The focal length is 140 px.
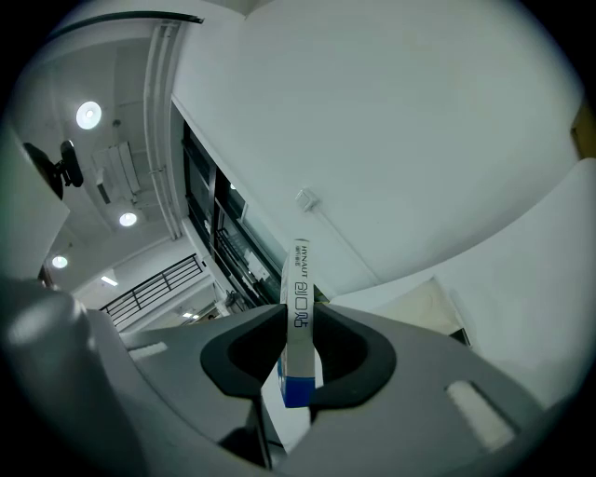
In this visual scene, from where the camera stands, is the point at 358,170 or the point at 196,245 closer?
the point at 358,170

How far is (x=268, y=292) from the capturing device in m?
2.184

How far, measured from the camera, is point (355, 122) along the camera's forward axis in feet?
1.262

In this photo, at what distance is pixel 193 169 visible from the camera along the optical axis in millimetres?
2503

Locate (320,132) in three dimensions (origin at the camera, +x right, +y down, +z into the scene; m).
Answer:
(0.082, -0.399, 0.472)

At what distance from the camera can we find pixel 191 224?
12.404 feet

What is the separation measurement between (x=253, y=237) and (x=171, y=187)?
3.594 metres

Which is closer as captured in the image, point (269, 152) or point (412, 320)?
point (412, 320)

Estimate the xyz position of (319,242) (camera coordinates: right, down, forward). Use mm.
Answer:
(103, 38, 710)

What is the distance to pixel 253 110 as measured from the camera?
0.596 metres

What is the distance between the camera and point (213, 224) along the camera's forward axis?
237.1cm

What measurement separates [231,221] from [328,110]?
70.58 inches

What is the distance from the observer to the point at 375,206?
0.472 m

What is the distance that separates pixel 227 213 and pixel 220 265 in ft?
7.276

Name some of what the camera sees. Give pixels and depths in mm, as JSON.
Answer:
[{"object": "package", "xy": [298, 307], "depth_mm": 101}]

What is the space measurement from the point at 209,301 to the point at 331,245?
5.133 meters

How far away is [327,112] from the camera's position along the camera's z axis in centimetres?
41.8

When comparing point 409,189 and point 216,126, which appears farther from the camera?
point 216,126
